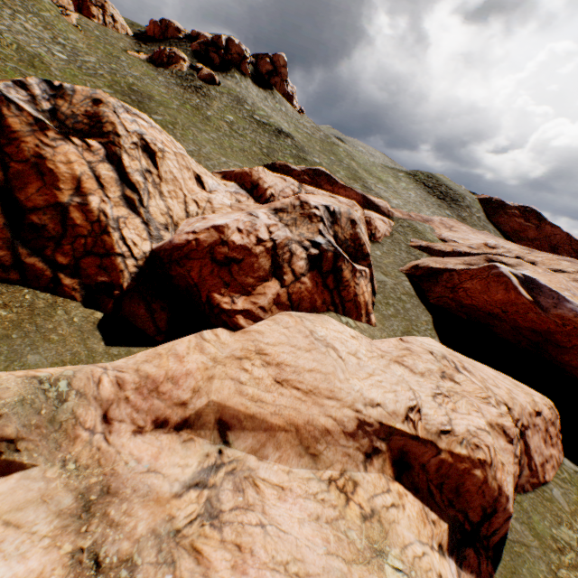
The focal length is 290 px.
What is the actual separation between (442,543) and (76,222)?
19.3 meters

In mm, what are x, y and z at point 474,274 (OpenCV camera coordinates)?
(15382, -1235, 23953)

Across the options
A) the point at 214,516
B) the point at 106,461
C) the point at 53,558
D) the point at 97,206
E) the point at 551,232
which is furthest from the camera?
the point at 551,232

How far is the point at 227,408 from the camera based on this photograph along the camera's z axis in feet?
34.4

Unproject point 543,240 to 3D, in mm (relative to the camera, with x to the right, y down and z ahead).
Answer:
(49290, -9368, 56031)

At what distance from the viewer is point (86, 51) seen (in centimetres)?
3944

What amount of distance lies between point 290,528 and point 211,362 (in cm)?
606

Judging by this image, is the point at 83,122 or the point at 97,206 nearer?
the point at 97,206

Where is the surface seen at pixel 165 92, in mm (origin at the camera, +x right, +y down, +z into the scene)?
(-17329, -27612, 40625)

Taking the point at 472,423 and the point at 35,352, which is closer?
the point at 35,352

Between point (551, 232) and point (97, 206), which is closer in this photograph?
point (97, 206)

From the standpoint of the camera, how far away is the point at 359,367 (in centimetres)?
1393

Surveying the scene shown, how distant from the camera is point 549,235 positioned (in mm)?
56250

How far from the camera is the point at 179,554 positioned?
263 inches

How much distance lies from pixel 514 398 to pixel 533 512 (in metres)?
5.14

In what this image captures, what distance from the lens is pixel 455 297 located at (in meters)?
25.4

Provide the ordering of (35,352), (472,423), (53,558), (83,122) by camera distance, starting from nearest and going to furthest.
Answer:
(53,558), (35,352), (472,423), (83,122)

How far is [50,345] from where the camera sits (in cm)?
1118

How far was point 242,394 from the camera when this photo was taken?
1092 centimetres

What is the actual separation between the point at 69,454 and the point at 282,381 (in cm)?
719

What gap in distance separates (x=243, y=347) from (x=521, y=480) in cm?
1560

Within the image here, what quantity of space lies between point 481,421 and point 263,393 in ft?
30.2

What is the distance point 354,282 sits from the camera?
1895 centimetres
